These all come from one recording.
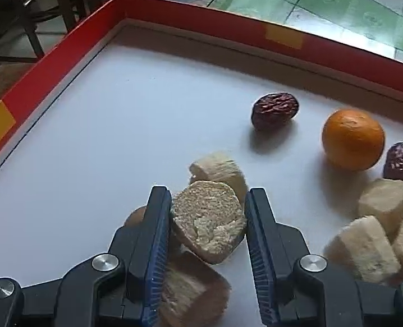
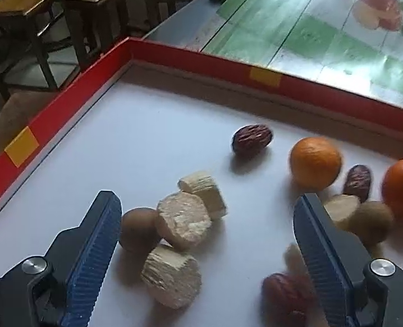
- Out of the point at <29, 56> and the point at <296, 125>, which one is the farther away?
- the point at <29, 56>
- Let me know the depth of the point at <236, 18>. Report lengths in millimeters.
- 331 millimetres
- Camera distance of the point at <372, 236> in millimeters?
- 162 millimetres
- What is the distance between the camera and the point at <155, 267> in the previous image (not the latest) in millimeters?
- 86 millimetres
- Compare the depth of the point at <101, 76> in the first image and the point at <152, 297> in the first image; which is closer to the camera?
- the point at <152, 297> in the first image
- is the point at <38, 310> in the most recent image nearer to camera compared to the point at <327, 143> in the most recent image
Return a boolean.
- true
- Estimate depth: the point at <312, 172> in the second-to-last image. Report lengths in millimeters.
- 172 millimetres
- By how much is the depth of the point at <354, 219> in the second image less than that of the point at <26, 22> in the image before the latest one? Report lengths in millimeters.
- 970 millimetres
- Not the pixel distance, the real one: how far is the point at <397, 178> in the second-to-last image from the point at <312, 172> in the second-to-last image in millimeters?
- 45 millimetres
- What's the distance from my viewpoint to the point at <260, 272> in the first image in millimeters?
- 89 millimetres
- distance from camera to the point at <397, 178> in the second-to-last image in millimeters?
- 154 millimetres
